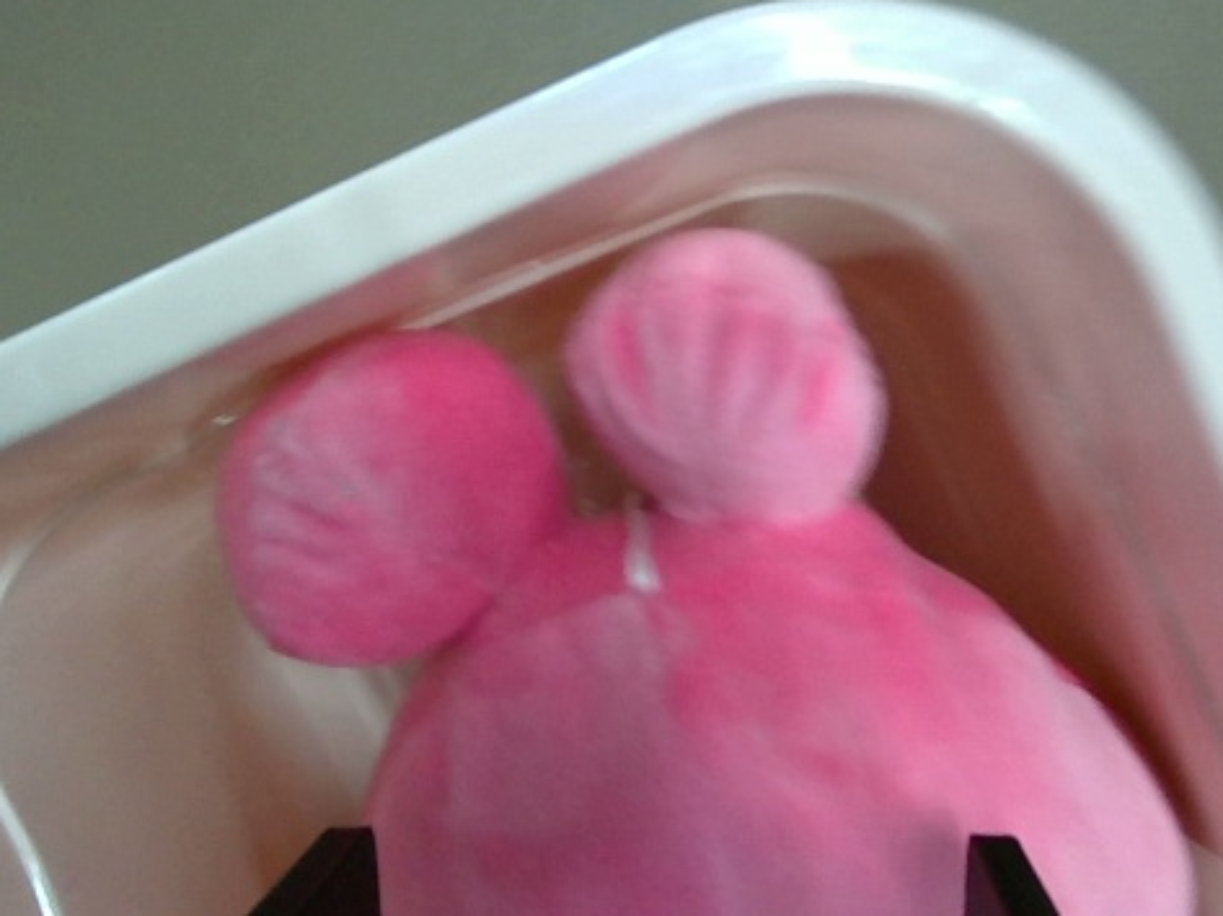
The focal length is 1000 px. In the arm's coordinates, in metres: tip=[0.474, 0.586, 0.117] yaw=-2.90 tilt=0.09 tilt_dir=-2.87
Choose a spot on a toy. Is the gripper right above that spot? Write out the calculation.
Toy: pixel (709, 730)
Where the gripper would land: (682, 860)
Error right in the image ~ 0.005 m
Error up in the image ~ 0.020 m
Image right, in the arm's axes = (cos(yaw), sin(yaw)) = (cos(-2.90), sin(-2.90)) = (-0.971, -0.239)
Image up, in the arm's axes = (-sin(yaw), cos(yaw)) = (0.239, -0.971)
Move = error right * image right + error up * image up = 0.005 * (-0.971, -0.239) + 0.020 * (0.239, -0.971) = (0.000, -0.021) m
Goal = tip + move = (0.474, 0.586) + (0.000, -0.021) = (0.474, 0.565) m
Distance to move = sqrt(0.000**2 + (-0.021)**2) = 0.021 m
Lined up (within 0.02 m)? 0.021 >= 0.02, so no
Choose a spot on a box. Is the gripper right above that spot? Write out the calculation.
Box: pixel (1095, 451)
Where the gripper would land: (682, 860)
Error right in the image ~ 0.087 m
Error up in the image ~ 0.063 m
Image right, in the arm's axes = (cos(yaw), sin(yaw)) = (cos(-2.90), sin(-2.90)) = (-0.971, -0.239)
Image up, in the arm's axes = (-sin(yaw), cos(yaw)) = (0.239, -0.971)
Move = error right * image right + error up * image up = 0.087 * (-0.971, -0.239) + 0.063 * (0.239, -0.971) = (-0.069, -0.082) m
Goal = tip + move = (0.474, 0.586) + (-0.069, -0.082) = (0.405, 0.504) m
Distance to move = sqrt((-0.069)**2 + (-0.082)**2) = 0.107 m
Lined up (within 0.02 m)? 0.107 >= 0.02, so no
